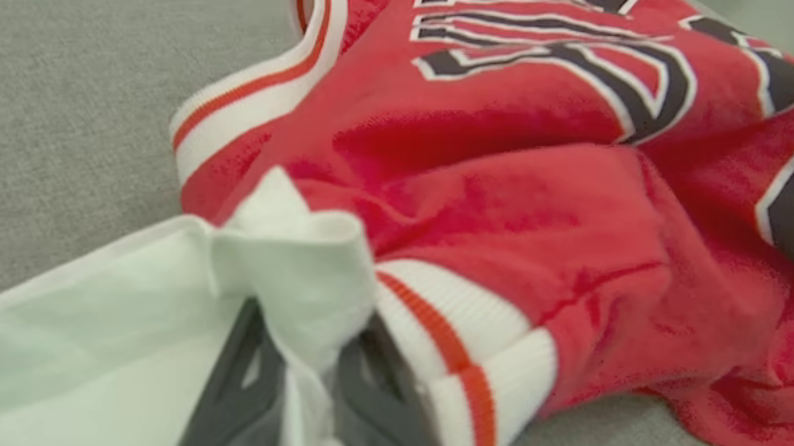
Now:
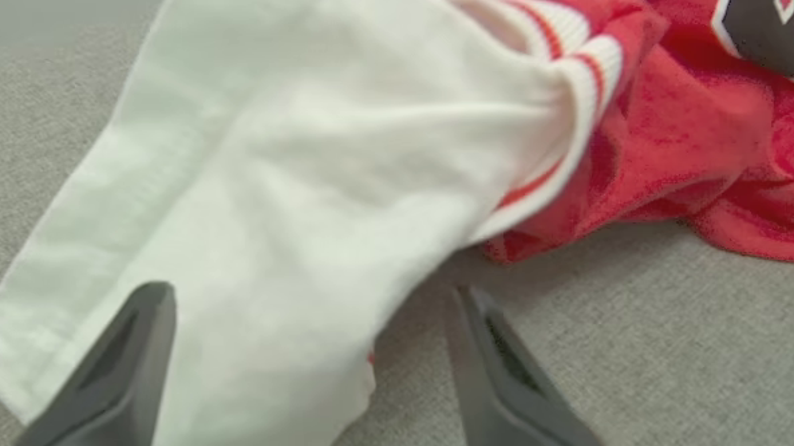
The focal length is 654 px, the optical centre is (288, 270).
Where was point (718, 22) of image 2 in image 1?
[763, 207]
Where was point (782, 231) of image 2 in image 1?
[753, 426]
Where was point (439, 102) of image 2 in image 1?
moved
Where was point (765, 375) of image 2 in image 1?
out of view
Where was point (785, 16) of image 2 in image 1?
out of view
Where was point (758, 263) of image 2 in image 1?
out of view
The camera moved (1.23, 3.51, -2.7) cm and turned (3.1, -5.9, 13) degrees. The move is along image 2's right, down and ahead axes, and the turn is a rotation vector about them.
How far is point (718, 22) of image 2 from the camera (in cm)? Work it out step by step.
Match in image 1: (763, 207)
Lens distortion: too large to triangulate
Estimated depth: about 17.7 cm
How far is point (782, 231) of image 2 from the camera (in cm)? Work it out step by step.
Match in image 1: (753, 426)
Lens distortion: too large to triangulate
Estimated depth: about 20.6 cm
